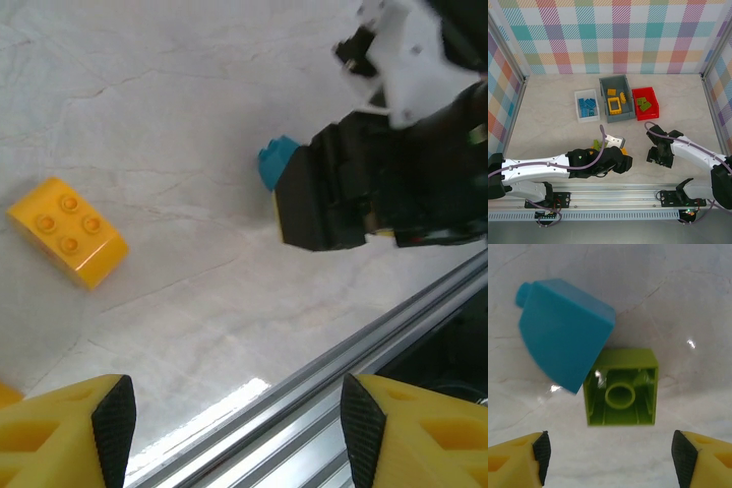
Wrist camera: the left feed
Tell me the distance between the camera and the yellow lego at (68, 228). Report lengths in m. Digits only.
0.210
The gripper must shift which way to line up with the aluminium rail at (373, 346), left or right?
right
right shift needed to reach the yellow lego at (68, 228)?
no
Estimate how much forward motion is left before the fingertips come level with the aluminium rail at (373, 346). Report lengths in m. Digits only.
0.184
